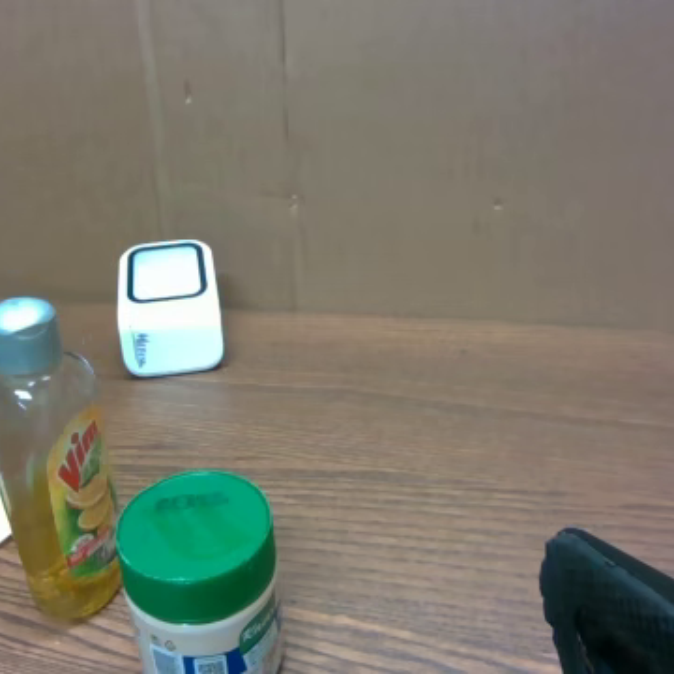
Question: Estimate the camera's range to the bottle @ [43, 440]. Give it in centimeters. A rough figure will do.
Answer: It's about 27 centimeters away.

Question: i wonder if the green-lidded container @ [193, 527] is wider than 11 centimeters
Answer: No

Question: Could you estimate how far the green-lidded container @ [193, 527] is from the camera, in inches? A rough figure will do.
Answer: Looks like 10 inches.

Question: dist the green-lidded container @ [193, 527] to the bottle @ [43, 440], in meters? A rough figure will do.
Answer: I'd say 0.08 meters.

